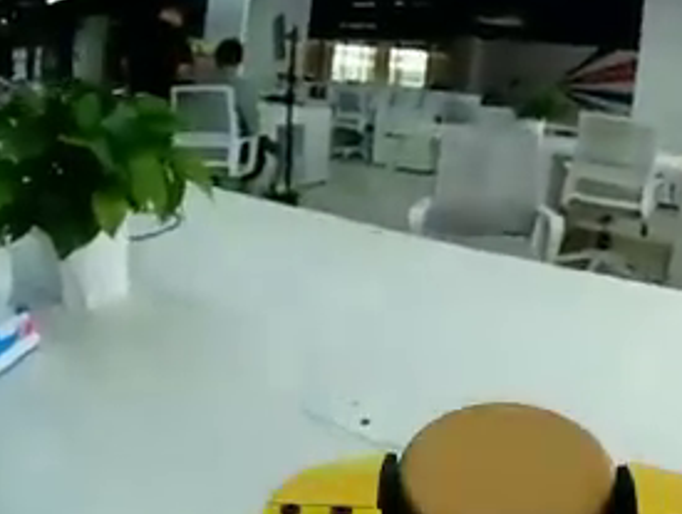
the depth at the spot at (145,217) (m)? 1.192 m
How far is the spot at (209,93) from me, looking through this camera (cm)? 312.5 cm
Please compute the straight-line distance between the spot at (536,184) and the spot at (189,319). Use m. 1.949 m
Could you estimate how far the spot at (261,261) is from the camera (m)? 0.943 m
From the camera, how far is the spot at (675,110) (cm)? 404.0 cm
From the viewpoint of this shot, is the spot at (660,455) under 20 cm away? no
